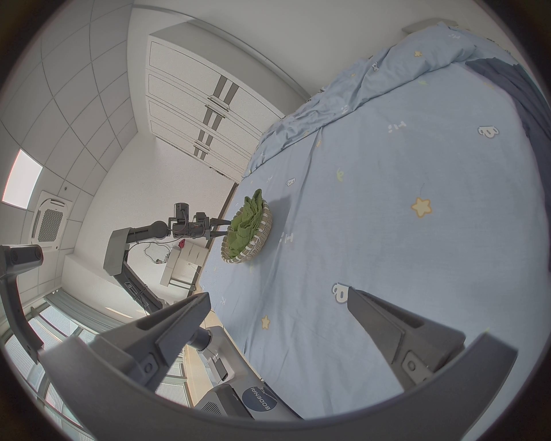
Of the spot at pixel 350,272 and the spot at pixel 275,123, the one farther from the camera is the spot at pixel 275,123.
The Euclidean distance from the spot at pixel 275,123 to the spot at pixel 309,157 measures 880 mm.
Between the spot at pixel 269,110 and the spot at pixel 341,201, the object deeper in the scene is the spot at pixel 269,110.
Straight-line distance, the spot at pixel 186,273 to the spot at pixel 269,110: 3414 mm.
